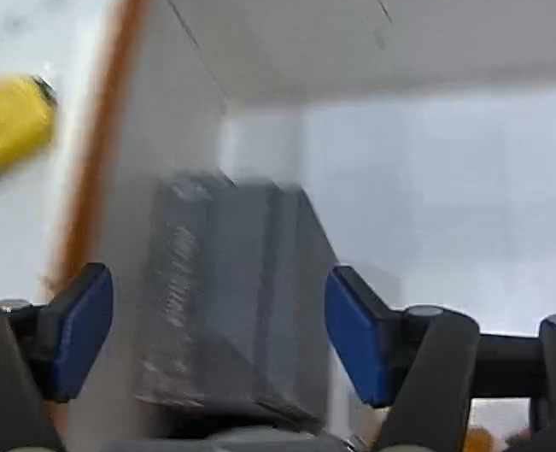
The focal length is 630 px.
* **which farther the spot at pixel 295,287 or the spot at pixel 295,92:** The spot at pixel 295,92.
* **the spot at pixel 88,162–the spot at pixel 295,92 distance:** 14.2 cm.
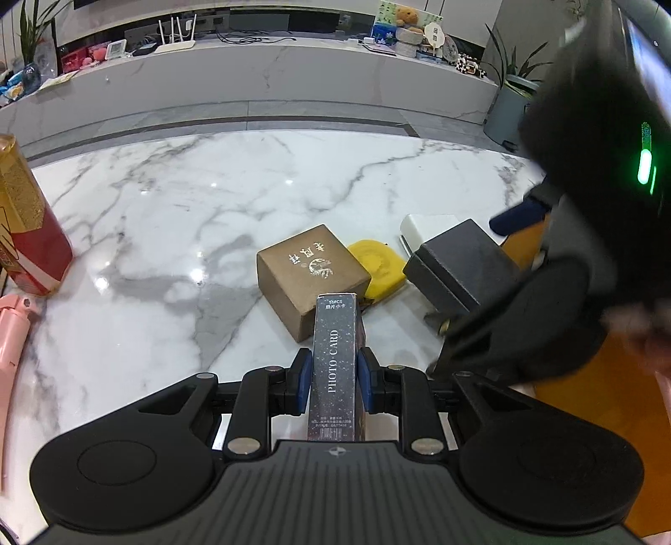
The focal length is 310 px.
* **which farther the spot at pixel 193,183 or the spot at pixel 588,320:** The spot at pixel 193,183.
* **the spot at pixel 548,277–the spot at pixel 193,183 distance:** 34.3 cm.
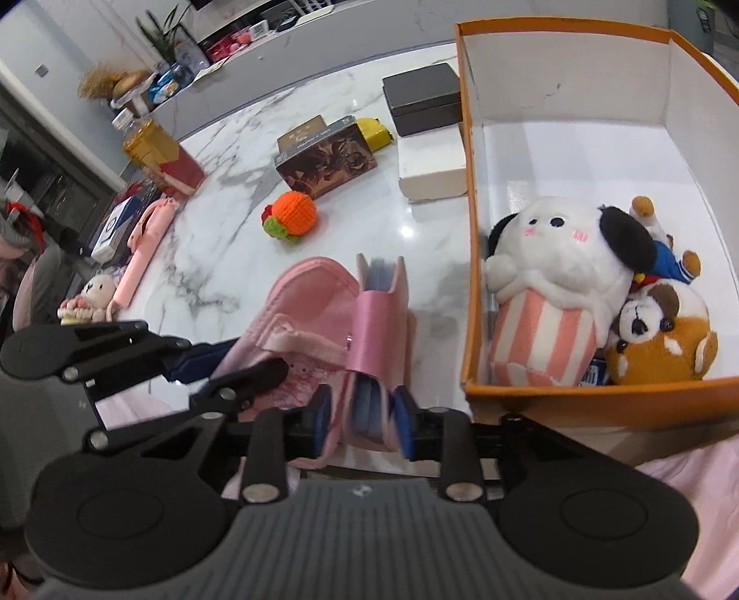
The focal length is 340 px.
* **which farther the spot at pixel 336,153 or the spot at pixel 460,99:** The spot at pixel 336,153.
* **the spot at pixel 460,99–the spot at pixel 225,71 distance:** 192.4 cm.
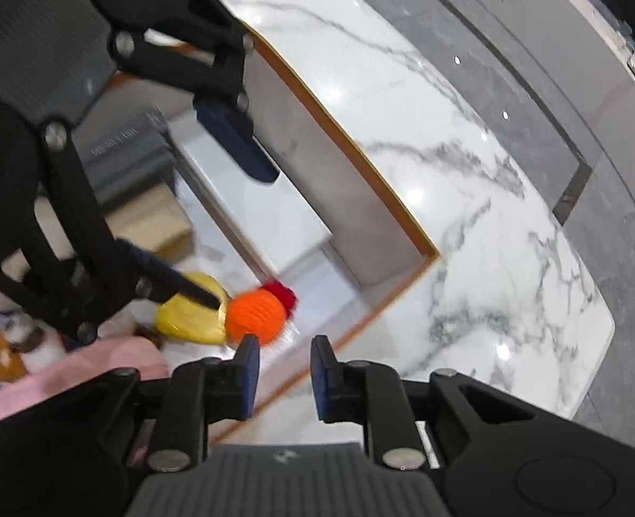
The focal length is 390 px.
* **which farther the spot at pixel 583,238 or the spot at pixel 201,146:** The spot at pixel 583,238.
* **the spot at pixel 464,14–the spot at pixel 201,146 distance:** 136.6 cm.
